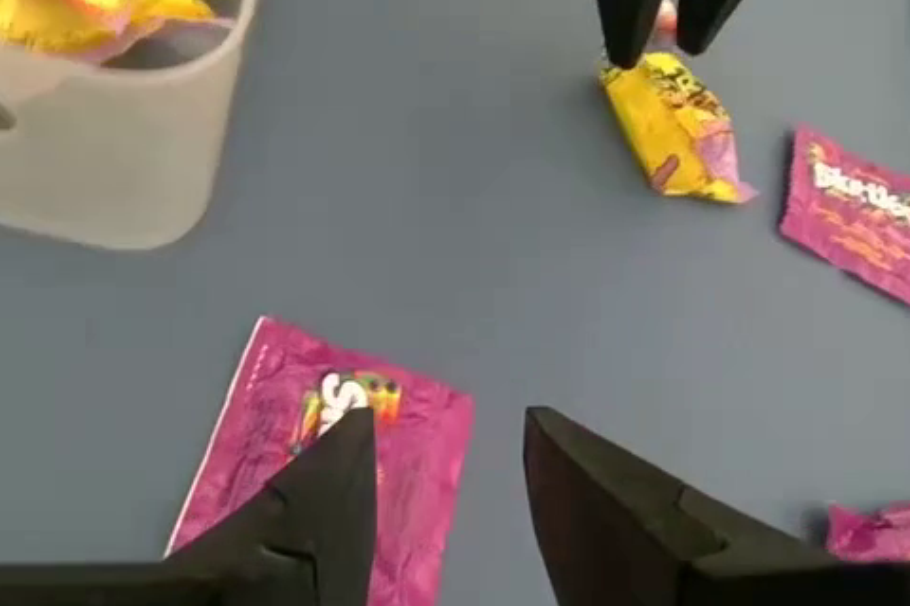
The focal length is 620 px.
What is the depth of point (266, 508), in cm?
6.9
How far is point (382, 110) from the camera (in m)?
0.23
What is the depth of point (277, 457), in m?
0.17
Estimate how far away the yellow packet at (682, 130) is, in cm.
23.9
